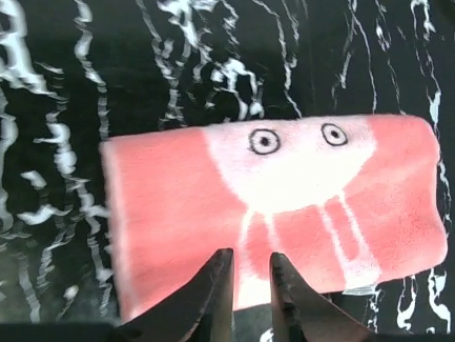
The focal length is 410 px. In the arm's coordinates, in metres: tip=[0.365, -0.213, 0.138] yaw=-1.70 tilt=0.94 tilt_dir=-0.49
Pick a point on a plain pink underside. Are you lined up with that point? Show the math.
Plain pink underside: pixel (174, 213)
Spot straight below the gripper: (175, 241)
Error right in the image ≈ -0.001 m
Error up in the image ≈ 0.017 m
Image right, in the arm's axes = (cos(yaw), sin(yaw)) = (cos(-1.70), sin(-1.70)) = (-0.129, -0.992)
Image up, in the arm's axes = (-sin(yaw), cos(yaw)) = (0.992, -0.129)
Move = error right × image right + error up × image up = -0.001 × (-0.129, -0.992) + 0.017 × (0.992, -0.129) = (0.017, -0.001) m
Target = tip + move = (0.365, -0.213) + (0.017, -0.001) = (0.382, -0.214) m
Length of the move = √(0.017² + (-0.001)²) = 0.017 m
Lined up (within 0.02 m)? 0.017 < 0.02, so yes
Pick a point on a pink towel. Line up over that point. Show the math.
Pink towel: pixel (333, 192)
Spot straight below the gripper: (175, 241)
Error right in the image ≈ 0.110 m
Error up in the image ≈ 0.032 m
Image right, in the arm's axes = (cos(yaw), sin(yaw)) = (cos(-1.70), sin(-1.70)) = (-0.129, -0.992)
Image up, in the arm's axes = (-sin(yaw), cos(yaw)) = (0.992, -0.129)
Move = error right × image right + error up × image up = 0.110 × (-0.129, -0.992) + 0.032 × (0.992, -0.129) = (0.018, -0.113) m
Target = tip + move = (0.365, -0.213) + (0.018, -0.113) = (0.383, -0.326) m
Length of the move = √(0.018² + (-0.113)²) = 0.114 m
Lined up to begin with (within 0.02 m)? 0.114 ≥ 0.02, so no
